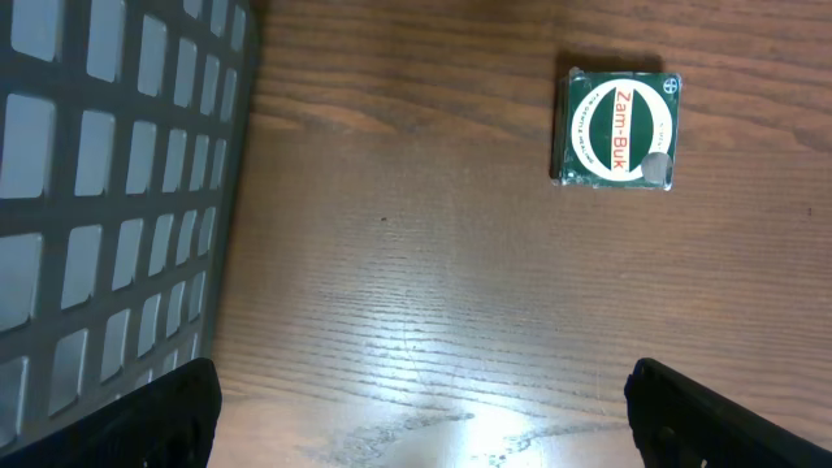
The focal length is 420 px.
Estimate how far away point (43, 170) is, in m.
0.118
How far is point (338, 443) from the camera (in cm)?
28.8
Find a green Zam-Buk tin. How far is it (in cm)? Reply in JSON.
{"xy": [616, 115], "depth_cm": 23.3}
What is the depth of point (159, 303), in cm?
20.0
